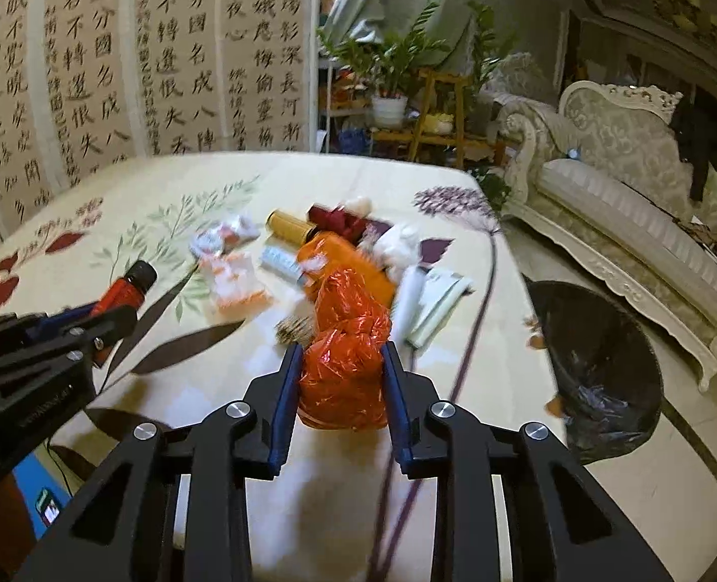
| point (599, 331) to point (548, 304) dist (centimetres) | 11 |
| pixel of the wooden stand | (438, 115) |
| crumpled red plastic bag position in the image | (347, 351) |
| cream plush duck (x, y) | cream plush duck not visible |
